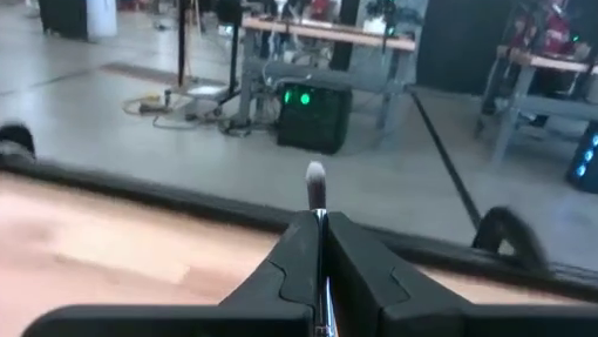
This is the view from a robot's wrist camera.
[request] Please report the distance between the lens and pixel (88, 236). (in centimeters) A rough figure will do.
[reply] 34cm
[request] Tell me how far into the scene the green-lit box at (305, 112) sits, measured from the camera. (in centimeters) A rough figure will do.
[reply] 274cm
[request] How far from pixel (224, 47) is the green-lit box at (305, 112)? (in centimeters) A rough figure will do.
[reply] 190cm
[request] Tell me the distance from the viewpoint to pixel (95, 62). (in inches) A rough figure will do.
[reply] 162in
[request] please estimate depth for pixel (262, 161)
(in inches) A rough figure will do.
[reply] 101in
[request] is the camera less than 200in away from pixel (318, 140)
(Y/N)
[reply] Y
